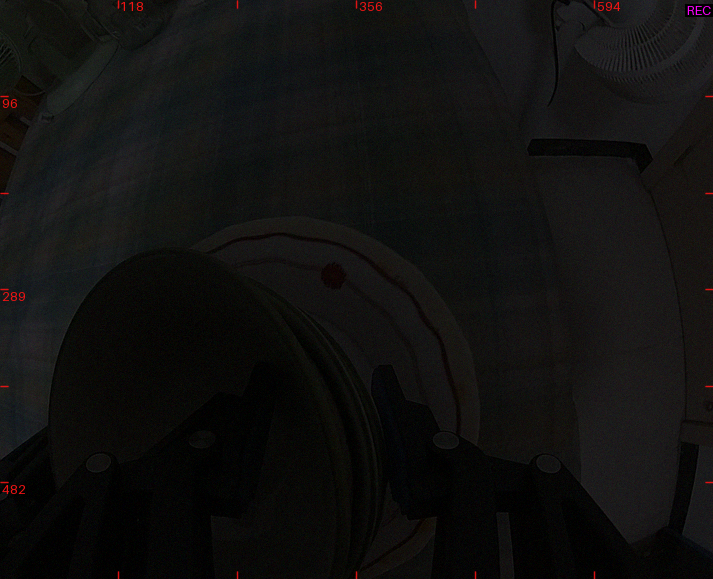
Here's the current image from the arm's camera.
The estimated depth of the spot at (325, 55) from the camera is ten inches.
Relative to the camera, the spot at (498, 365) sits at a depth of seven inches.
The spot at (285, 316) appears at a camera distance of three inches.
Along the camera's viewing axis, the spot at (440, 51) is nine inches out.
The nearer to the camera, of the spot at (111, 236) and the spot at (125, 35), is the spot at (111, 236).
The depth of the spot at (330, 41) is ten inches.
